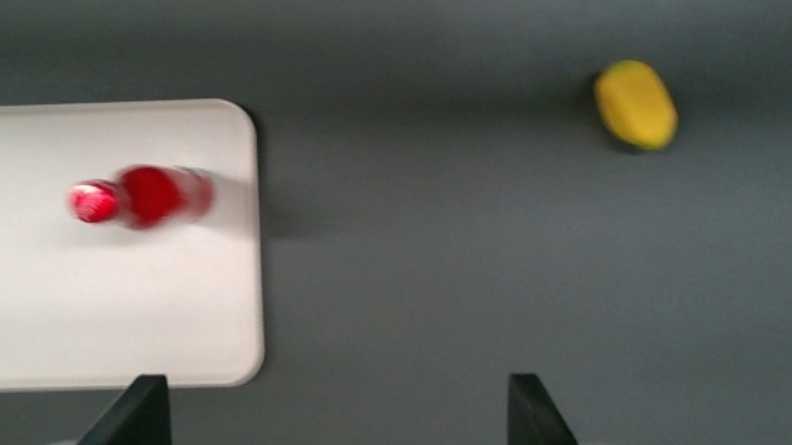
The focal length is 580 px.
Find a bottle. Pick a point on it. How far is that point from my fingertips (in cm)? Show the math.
Where the fingertips would meet: at (332, 384), depth ~ 15.5 cm
Bottle: at (144, 194), depth ~ 40.6 cm
Forward = object depth - fingertip depth = 40.6 - 15.5 = 25.1 cm
Right of the fingertips ~ -14.9 cm
Down from the fingertips ~ -4.8 cm
Total distance = sqrt(forward**2 + right**2 + down**2) = sqrt(25.1**2 + (-14.9)**2 + (-4.8)**2) = 29.6 cm
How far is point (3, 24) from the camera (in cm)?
54.4
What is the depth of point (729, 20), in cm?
54.2
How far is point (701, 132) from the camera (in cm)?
54.3
